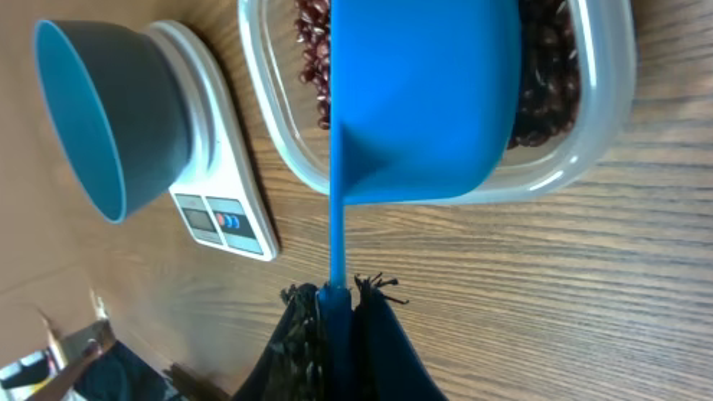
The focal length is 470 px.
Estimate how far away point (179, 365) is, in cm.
75.5
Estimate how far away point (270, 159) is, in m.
0.378
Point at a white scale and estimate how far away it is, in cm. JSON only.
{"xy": [215, 189], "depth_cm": 41.5}
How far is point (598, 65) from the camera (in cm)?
11.6
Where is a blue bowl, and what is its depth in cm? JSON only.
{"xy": [113, 97], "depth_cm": 31.0}
